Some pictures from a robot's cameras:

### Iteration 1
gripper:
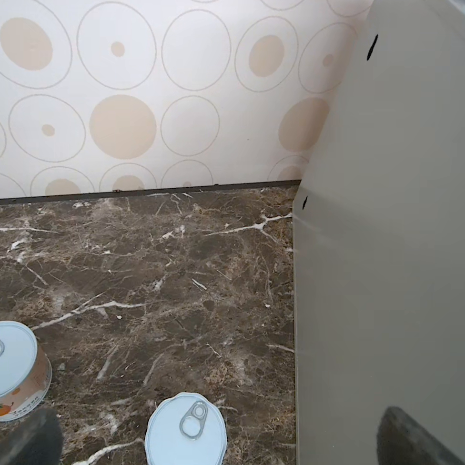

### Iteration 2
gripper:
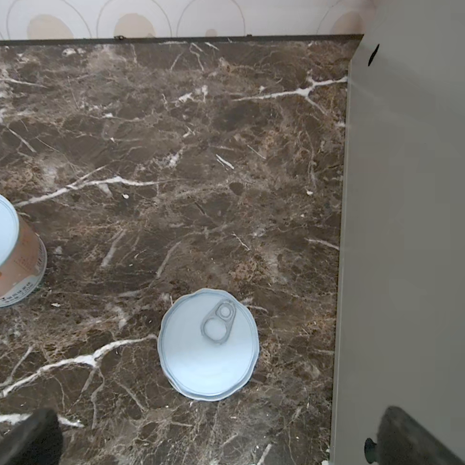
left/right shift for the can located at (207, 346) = 0.5 cm to the left
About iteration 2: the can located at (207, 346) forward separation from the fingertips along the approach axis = 11.7 cm
